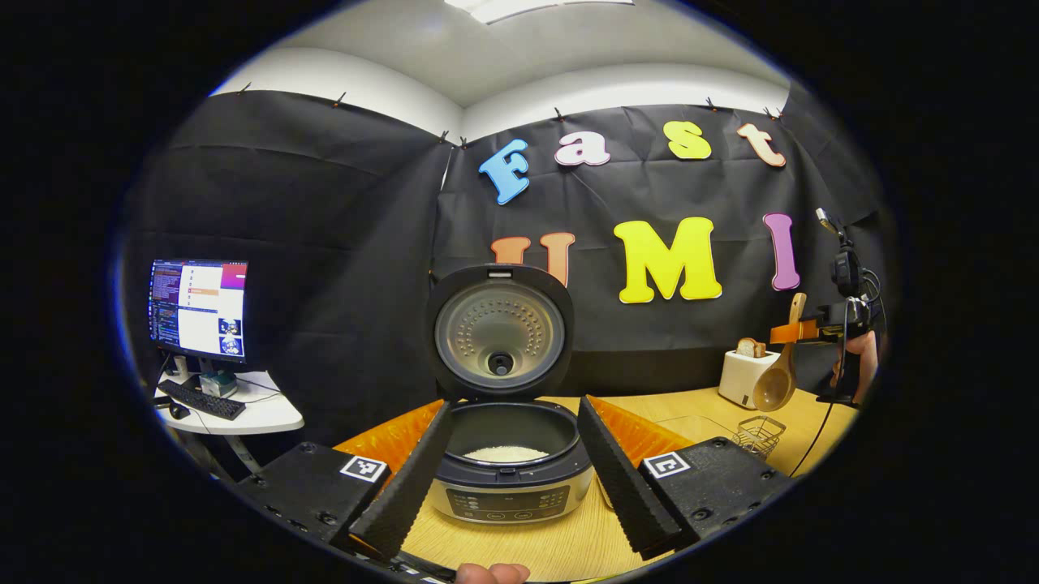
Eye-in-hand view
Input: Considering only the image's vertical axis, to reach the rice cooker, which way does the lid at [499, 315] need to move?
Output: down
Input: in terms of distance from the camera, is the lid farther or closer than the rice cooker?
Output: farther
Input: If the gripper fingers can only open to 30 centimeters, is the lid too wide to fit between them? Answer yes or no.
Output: no
